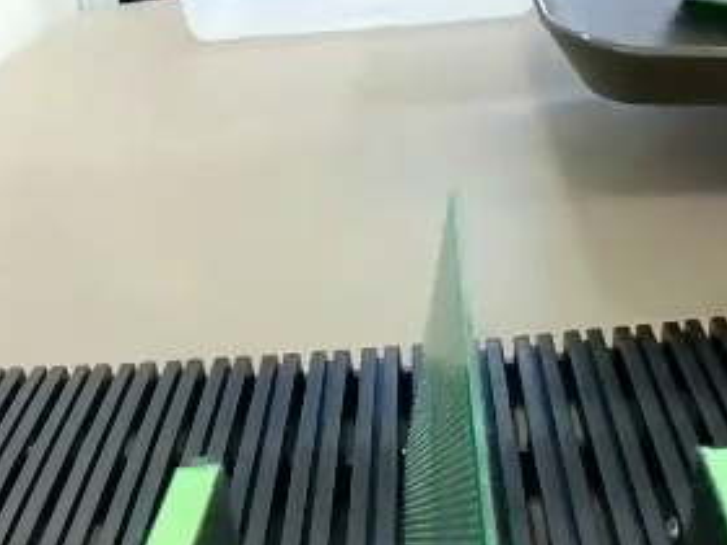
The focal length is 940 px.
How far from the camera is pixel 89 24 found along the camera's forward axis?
91.1 cm

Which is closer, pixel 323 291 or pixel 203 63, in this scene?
pixel 323 291

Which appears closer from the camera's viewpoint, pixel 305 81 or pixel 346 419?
pixel 346 419

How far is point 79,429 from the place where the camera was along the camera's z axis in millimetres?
277

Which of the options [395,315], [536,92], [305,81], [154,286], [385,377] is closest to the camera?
[385,377]

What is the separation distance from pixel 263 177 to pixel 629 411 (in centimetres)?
26.8

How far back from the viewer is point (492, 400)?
275mm

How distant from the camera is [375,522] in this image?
229 mm

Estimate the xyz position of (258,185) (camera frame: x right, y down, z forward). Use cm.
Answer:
(-5.4, -4.4, 47.3)

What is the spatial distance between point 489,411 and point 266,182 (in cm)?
23.3

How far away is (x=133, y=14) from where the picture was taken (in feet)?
3.046

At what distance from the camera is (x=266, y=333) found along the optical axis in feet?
1.114

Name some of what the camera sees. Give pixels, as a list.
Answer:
- PCB (450, 468)

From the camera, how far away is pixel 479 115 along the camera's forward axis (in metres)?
0.532

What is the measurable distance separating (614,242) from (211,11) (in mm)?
490

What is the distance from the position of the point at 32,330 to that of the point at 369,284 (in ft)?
0.447

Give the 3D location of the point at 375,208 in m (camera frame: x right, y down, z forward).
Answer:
(0.005, -0.029, 0.431)

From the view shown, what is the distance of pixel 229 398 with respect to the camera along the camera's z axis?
11.21 inches
